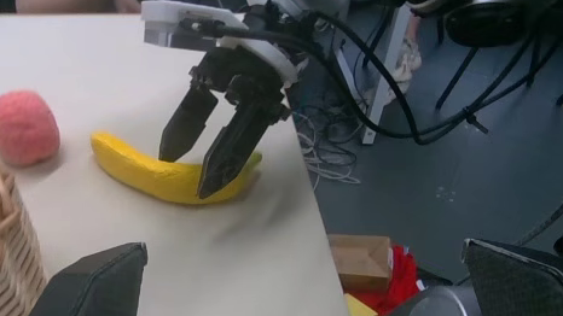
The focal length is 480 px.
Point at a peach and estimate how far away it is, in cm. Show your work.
Pixel: (18, 121)
Edge pixels: (7, 93), (35, 162)
Size in pixels = √((35 − 7)² + (162 − 93)²) = 74 px
True size ≈ 5.9 cm
Depth = focal length × true size / size in pixels = 480 × 5.9 / 74 = 38.3 cm
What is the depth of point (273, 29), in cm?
33.3
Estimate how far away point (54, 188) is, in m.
0.39
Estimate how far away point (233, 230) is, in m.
0.36
